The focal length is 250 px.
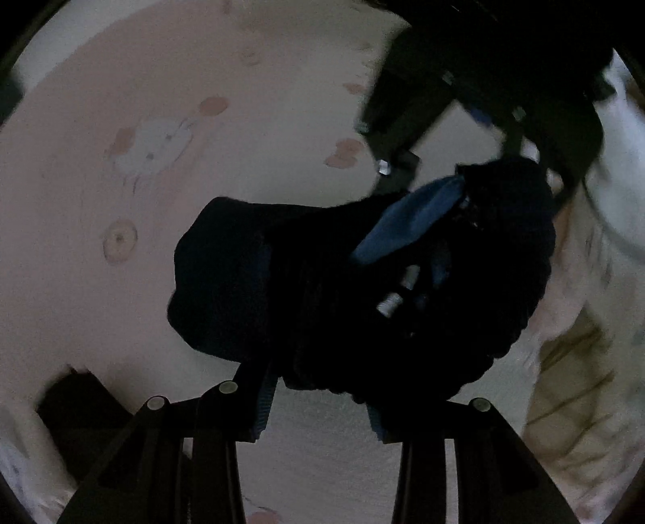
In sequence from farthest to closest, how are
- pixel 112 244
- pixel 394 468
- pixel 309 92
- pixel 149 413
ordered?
pixel 309 92 > pixel 112 244 > pixel 394 468 > pixel 149 413

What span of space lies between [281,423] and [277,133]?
41.2 cm

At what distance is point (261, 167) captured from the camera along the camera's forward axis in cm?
33.7

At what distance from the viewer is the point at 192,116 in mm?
378

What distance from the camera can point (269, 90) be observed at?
44.2 centimetres

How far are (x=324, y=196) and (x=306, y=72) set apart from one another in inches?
17.68

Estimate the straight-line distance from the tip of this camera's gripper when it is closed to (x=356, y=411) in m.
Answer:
0.089

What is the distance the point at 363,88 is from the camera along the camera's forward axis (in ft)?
1.241

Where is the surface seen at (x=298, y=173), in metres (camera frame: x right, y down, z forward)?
(-0.029, -0.135, 0.311)

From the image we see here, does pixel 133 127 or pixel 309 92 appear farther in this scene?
pixel 309 92

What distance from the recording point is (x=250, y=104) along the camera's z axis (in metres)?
0.427

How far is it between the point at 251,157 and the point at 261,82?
29.4cm

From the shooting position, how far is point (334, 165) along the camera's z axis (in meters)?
0.301

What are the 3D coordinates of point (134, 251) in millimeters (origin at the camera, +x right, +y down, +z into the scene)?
(-290, -36, 305)

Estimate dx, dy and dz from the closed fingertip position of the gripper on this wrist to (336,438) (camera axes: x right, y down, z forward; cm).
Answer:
(1.4, 9.5, 3.4)

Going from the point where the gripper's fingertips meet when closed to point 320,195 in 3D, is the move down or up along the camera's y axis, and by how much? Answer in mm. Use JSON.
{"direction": "up", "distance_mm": 128}

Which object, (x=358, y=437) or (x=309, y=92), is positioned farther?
(x=309, y=92)

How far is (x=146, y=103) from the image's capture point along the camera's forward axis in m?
0.306

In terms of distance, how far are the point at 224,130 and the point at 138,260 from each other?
294mm

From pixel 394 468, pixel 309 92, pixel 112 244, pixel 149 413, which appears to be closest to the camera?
pixel 149 413

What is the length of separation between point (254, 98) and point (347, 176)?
0.355m

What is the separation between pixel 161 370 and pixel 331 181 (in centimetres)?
31.2

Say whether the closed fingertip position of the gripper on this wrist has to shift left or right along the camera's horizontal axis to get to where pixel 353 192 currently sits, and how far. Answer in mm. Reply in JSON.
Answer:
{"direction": "right", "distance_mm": 40}

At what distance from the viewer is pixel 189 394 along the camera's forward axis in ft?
0.699

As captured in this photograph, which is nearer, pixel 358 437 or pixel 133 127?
pixel 358 437

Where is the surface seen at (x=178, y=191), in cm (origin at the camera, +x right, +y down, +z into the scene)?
(-24.0, -14.0, 35.4)

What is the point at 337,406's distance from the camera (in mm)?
176
